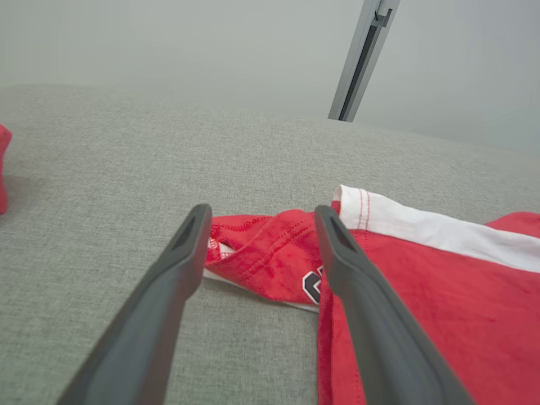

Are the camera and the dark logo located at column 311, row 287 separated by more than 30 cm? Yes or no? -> No
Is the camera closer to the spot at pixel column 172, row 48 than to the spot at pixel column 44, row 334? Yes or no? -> No
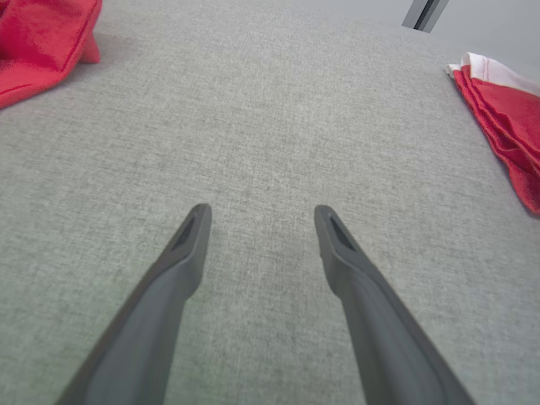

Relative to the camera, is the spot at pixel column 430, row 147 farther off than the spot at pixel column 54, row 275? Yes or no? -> Yes
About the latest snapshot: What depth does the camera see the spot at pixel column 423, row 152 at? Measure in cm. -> 16.4 cm
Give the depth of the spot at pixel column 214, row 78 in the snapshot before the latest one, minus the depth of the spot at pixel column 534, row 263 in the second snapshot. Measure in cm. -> 50.6 cm
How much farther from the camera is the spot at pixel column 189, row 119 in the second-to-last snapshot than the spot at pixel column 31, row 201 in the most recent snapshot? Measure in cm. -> 20.6 cm
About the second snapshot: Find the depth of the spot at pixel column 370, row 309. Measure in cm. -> 6.8 cm
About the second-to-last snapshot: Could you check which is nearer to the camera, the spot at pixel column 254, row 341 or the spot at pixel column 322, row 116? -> The spot at pixel column 254, row 341
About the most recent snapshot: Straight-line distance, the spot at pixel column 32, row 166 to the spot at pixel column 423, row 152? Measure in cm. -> 20.8 cm
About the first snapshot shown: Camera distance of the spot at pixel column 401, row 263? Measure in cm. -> 15.3 cm
